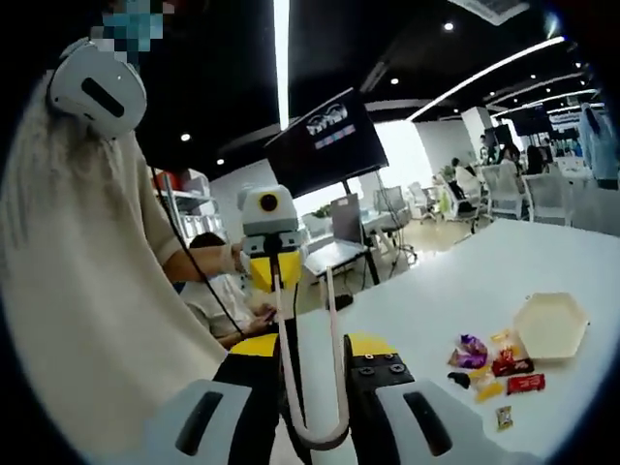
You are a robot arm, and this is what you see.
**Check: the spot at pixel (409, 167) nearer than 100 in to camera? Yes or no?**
No.

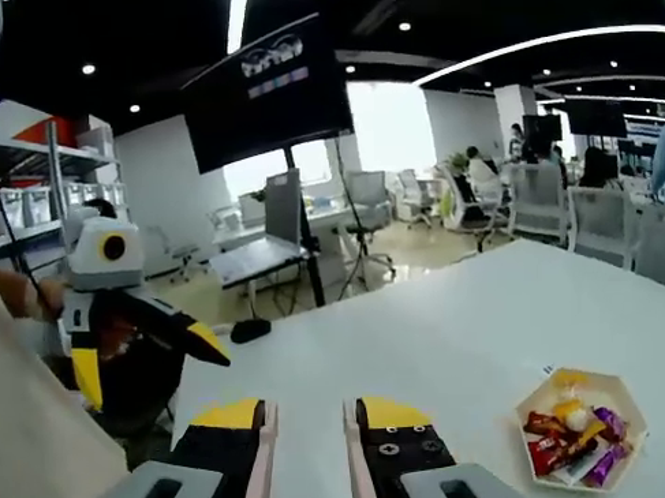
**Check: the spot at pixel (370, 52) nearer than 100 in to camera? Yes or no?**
No.

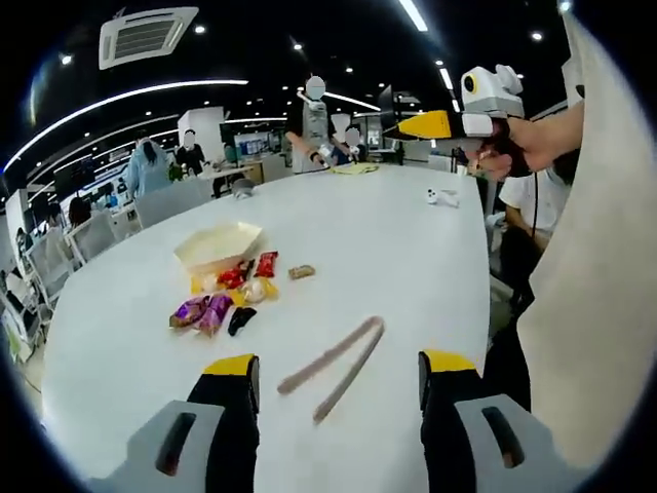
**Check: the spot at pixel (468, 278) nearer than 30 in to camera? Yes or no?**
Yes.

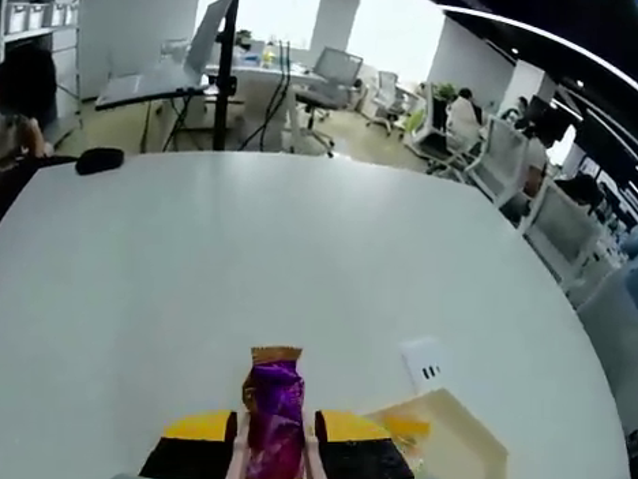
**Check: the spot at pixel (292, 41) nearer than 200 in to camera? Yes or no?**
Yes.

